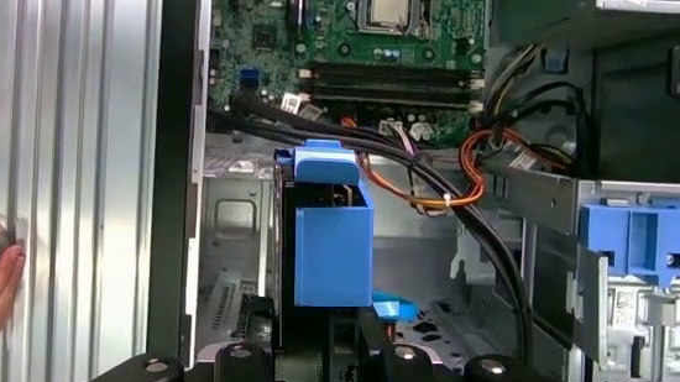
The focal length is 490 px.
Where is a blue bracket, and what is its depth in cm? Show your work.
Pixel: (637, 236)
Edges: (629, 208), (629, 275)
Apparent span = 275 − 208 = 67 px
Real span ≈ 4.0 cm
Distance = focal length × real span / apparent span = 490 × 4.0 / 67 = 29.3 cm
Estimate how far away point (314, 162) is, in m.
0.127
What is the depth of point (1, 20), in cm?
44.2
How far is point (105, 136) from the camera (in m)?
0.449
